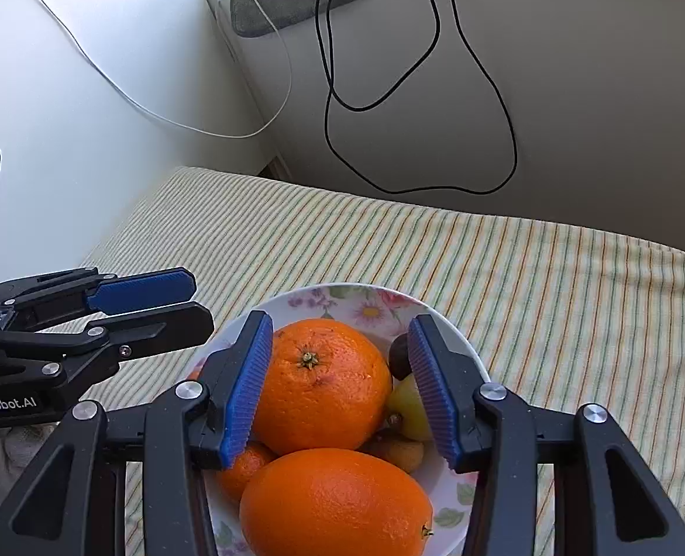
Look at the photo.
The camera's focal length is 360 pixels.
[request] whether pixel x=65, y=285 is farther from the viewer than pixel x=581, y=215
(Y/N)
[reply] N
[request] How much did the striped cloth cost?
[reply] I can't tell what the striped cloth cost from a photo.
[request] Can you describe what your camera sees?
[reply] A white floral bowl of fruit sits on a striped cloth, with my black and blue gripper fingers open over it. Another black gripper with blue pads reaches in from the left. Behind the cloth are pale walls with a white cable and black cables hanging down.
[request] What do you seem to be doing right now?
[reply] I seem to be reaching my open gripper into a bowl to pick up a piece of fruit.
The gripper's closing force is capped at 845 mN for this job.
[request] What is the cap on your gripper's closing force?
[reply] My gripper's closing force is capped at 845 mN.
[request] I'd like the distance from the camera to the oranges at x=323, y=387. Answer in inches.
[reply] 5.7 inches
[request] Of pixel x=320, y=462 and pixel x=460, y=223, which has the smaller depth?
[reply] pixel x=320, y=462
